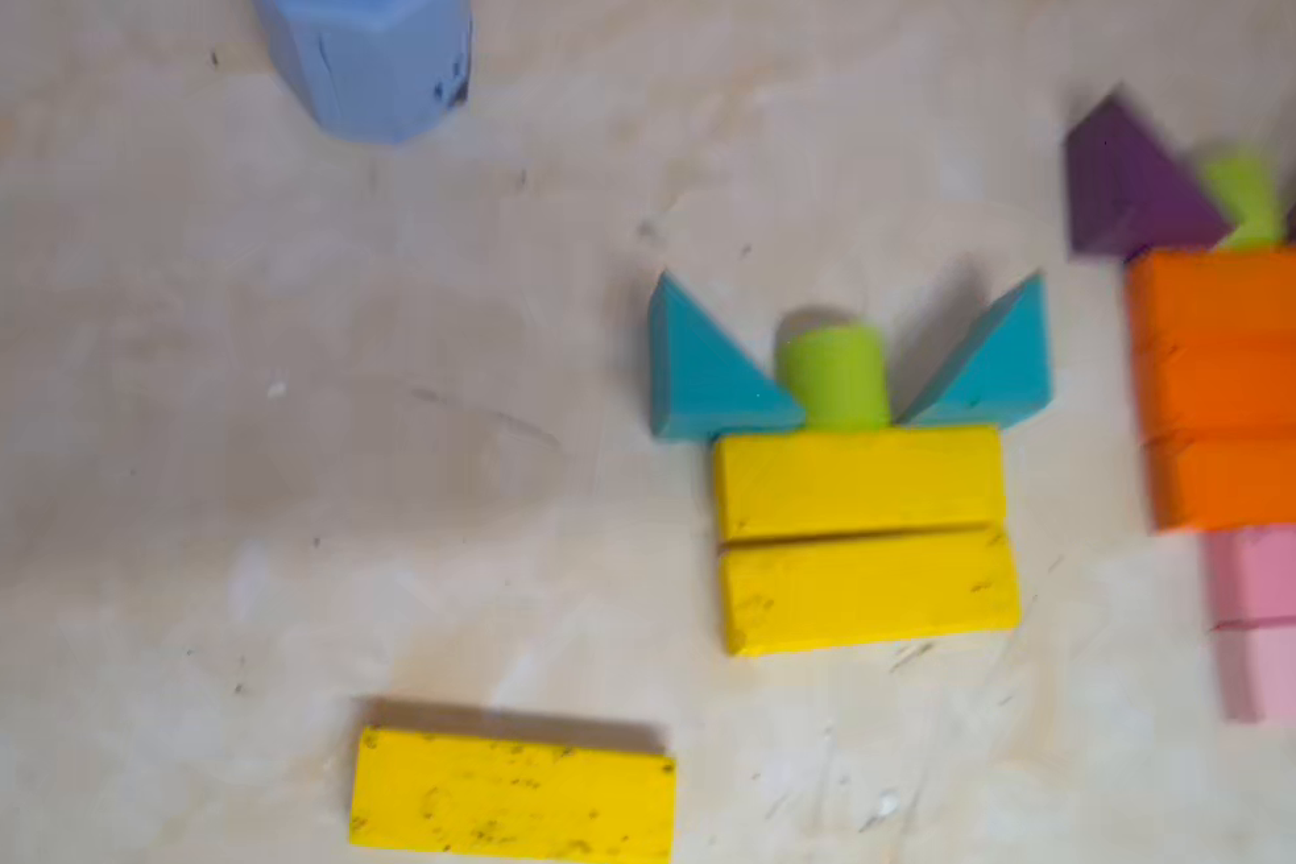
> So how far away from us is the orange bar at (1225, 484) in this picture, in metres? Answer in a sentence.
Seen from the camera, the orange bar at (1225, 484) lies at a depth of 0.290 metres.
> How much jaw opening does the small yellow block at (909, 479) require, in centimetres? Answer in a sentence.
The small yellow block at (909, 479) is approximately 2.9 centimetres in width.
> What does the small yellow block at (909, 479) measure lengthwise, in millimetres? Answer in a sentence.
Lengthwise, the small yellow block at (909, 479) comes in at around 92 millimetres.
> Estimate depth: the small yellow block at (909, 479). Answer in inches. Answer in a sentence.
The estimated depth of the small yellow block at (909, 479) from the camera is 10.9 inches.
